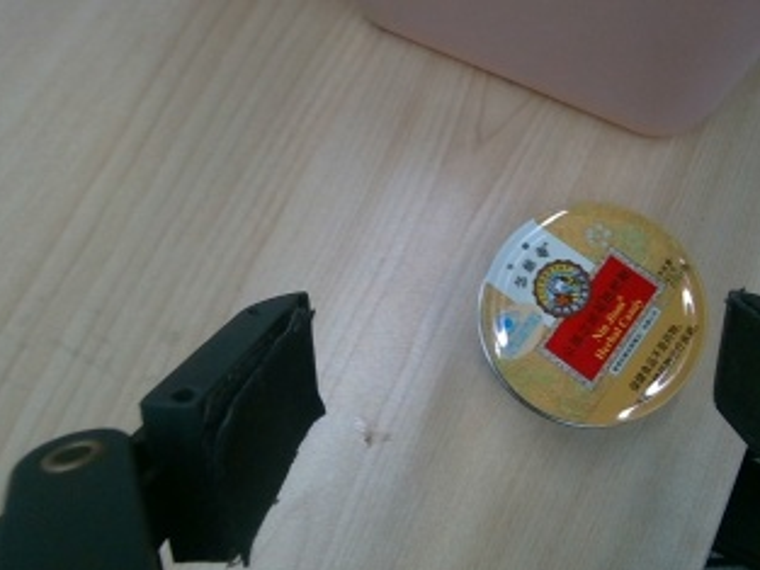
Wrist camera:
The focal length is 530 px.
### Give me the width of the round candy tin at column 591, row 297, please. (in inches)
Somewhere near 2.7 inches.

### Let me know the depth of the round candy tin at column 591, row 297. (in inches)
Its depth is about 6.5 inches.

